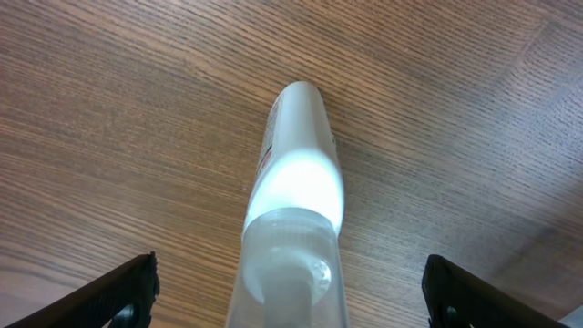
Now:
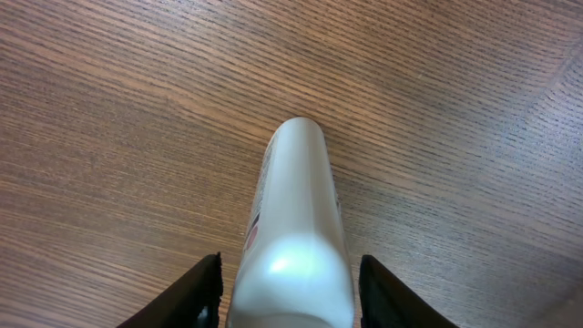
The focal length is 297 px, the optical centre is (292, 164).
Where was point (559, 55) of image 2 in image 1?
[523, 37]
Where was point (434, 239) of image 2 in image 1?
[413, 198]
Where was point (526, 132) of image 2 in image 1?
[494, 104]
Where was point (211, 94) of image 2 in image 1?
[225, 58]
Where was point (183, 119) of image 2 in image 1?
[198, 80]
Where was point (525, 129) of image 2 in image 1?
[492, 102]
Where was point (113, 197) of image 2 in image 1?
[130, 150]
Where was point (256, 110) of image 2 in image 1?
[264, 74]
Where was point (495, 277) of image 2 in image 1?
[463, 235]
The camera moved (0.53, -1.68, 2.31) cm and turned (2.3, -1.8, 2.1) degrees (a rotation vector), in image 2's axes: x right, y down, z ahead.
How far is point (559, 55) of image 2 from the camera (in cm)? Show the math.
In image 1: (523, 37)
Lens distortion: small
Corrected for the turn = (523, 37) rotated by (-2.3, 1.8, -2.1) degrees = (530, 39)
Shift in x = 530 - 559 = -29 px
Pixels from centre = 530 - 292 = 238 px
Depth = (focal length * move right - pixels from centre * move ahead) / shift = (297 * 0.53 - 238 * 2.31) / (-29) = (157.41 - 549.78) / (-29) = -392.37 / (-29) = 13.5 cm
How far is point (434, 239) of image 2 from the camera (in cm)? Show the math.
In image 1: (413, 198)
Lens distortion: small
Corrected for the turn = (413, 198) rotated by (-2.3, 1.8, -2.1) degrees = (426, 206)
Shift in y = 206 - 239 = -33 px
Pixels from centre = 206 - 164 = 42 px
Depth = (focal length * move down - pixels from centre * move ahead) / shift = (297 * (-1.68) - 42 * 2.31) / (-33) = (-498.96 - 97.02) / (-33) = -595.98 / (-33) = 18.1 cm
